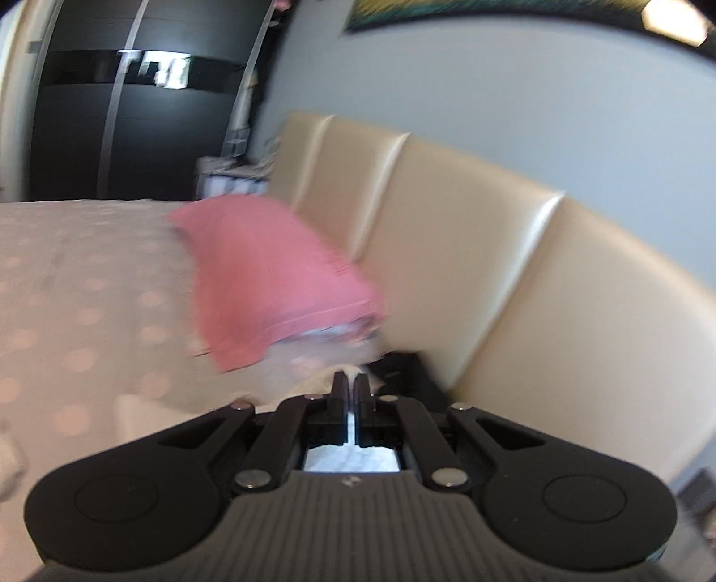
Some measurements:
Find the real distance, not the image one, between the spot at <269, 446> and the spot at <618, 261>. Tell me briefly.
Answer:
The straight-line distance between the spot at <269, 446> and the spot at <618, 261> is 541 mm.
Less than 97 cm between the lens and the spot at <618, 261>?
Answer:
Yes
